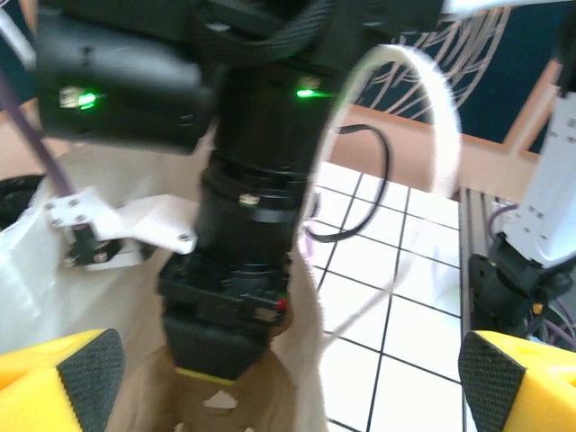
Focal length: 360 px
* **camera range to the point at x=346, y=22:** 12 cm
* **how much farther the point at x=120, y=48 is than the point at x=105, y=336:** 3 cm
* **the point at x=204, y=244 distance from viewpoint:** 19 cm
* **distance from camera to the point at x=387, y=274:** 54 cm
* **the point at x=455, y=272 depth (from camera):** 56 cm
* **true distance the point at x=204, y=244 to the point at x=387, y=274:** 41 cm
